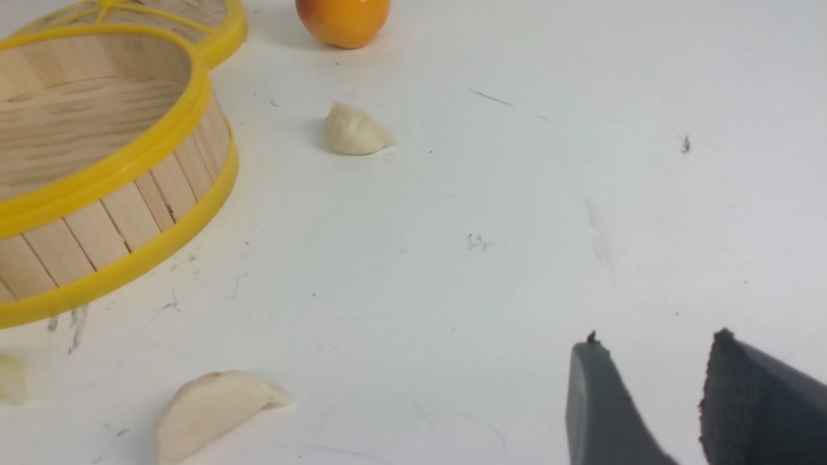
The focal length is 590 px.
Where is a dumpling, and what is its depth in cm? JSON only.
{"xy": [353, 130], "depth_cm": 37.7}
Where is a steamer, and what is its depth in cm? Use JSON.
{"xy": [129, 214], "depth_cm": 30.2}
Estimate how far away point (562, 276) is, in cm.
29.3
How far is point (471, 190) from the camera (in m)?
0.35
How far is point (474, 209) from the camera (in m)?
0.34
